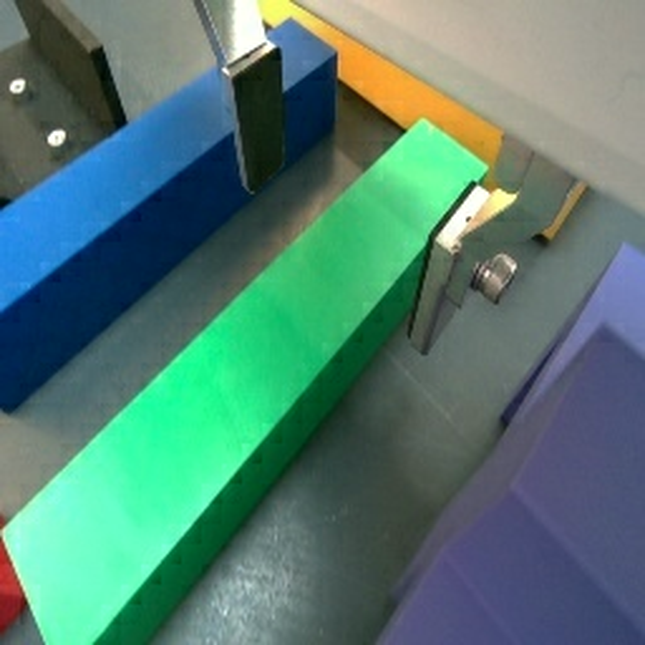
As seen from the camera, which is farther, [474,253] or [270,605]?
[270,605]

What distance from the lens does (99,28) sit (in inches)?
11.12

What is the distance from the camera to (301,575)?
13.9 cm

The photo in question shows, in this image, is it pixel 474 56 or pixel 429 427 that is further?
pixel 429 427

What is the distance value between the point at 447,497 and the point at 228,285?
0.391 ft

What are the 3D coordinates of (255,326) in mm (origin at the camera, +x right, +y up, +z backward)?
(-21, -1, -138)

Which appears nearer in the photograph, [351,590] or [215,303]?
[351,590]

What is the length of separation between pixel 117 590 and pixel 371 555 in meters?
0.083

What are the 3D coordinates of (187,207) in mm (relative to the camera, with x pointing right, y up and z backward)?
(-59, 40, -182)

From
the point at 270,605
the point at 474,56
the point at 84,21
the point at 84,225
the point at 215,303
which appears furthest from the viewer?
the point at 84,21

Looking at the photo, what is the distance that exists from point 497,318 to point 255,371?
4.71 inches

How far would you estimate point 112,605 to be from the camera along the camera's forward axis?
0.102m

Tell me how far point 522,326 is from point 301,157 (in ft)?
0.446

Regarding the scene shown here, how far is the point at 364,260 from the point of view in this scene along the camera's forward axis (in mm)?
151

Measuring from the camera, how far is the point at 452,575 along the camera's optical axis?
79mm

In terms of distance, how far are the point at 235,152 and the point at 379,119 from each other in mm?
102

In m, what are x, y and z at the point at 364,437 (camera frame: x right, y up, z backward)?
(0.020, -0.035, -0.160)

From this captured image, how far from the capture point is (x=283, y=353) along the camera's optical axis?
133 millimetres

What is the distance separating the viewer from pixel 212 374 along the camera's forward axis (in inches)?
5.12

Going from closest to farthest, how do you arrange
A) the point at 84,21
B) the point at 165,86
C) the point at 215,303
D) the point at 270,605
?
the point at 270,605 → the point at 215,303 → the point at 165,86 → the point at 84,21

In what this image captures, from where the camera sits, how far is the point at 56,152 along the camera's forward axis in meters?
0.218

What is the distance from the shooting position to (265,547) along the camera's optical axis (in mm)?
142

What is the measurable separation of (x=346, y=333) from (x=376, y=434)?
1.64 inches
